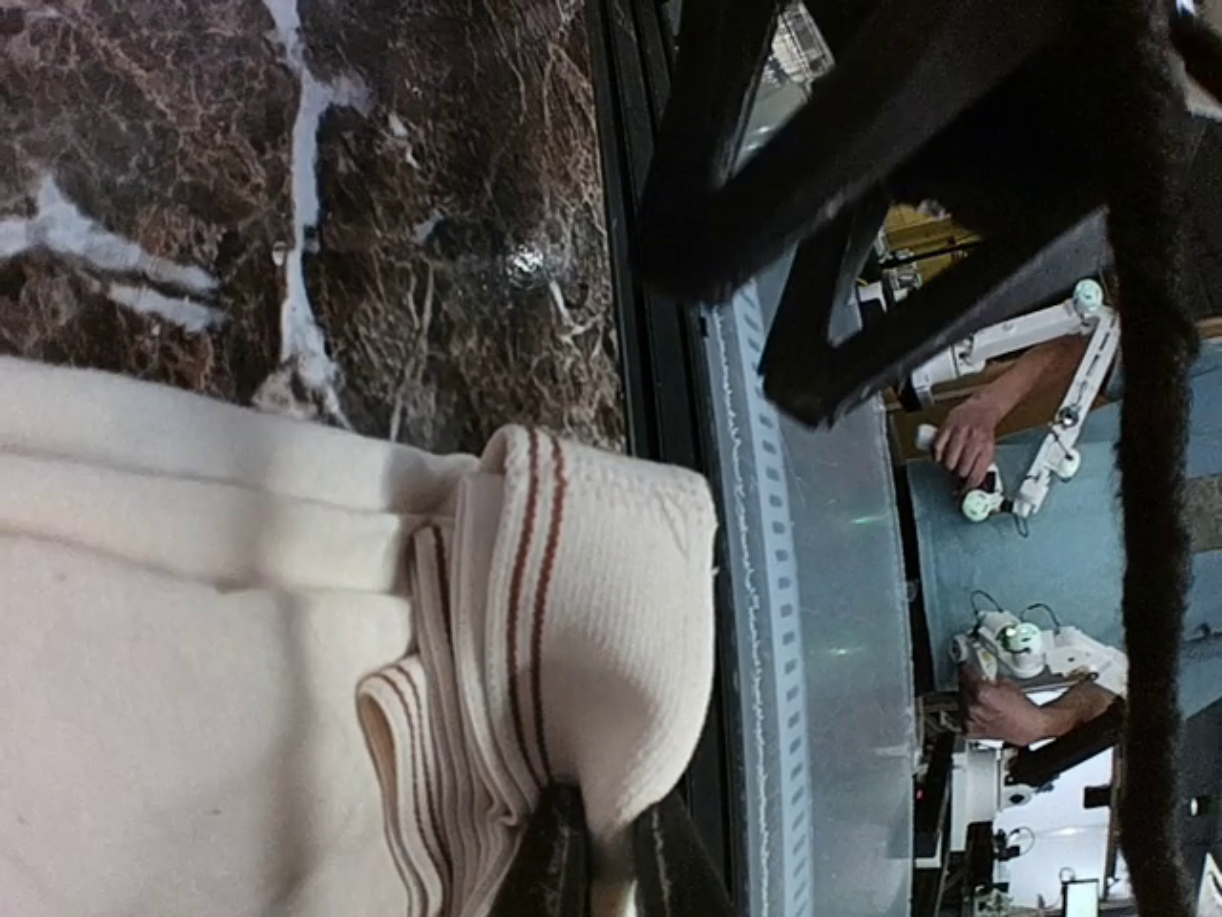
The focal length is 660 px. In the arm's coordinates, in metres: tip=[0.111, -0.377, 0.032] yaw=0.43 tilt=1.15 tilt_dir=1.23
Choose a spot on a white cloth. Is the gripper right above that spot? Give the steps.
White cloth: pixel (239, 587)
Going straight down, the gripper lands at: (498, 791)
Gap right in the picture ≈ -0.053 m
Gap up in the picture ≈ 0.032 m
Picture right, in the arm's axes = (cos(yaw), sin(yaw)) = (cos(0.43), sin(0.43)) = (0.909, 0.417)
Picture up, in the arm's axes = (-sin(yaw), cos(yaw)) = (-0.417, 0.909)
Move = gap right × picture right + gap up × picture up = -0.053 × (0.909, 0.417) + 0.032 × (-0.417, 0.909) = (-0.062, 0.007) m
Goal = tip + move = (0.111, -0.377) + (-0.062, 0.007) = (0.049, -0.370) m
Length of the move = √((-0.062)² + 0.007²) = 0.062 m
Lined up (within 0.02 m)? 0.062 ≥ 0.02, so no
